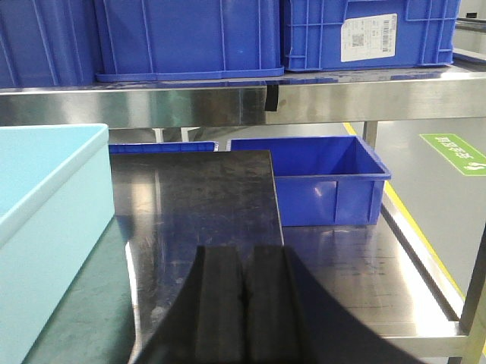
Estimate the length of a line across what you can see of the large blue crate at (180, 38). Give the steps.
Actual size ≈ 32.1 cm
Edge pixels: (101, 40), (279, 36)
Size in pixels = √((279 - 101)² + (40 - 36)²) = 178 px
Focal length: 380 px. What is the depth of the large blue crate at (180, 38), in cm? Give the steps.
Depth = focal length · actual size / size in pixels = 380 · 32.1 / 178 = 68.5 cm
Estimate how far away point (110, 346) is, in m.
0.252
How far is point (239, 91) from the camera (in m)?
0.535
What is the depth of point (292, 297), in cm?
8.8
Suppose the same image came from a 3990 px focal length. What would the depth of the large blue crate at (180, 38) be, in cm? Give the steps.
Depth = focal length · actual size / size in pixels = 3990 · 32.1 / 178 = 719.5 cm
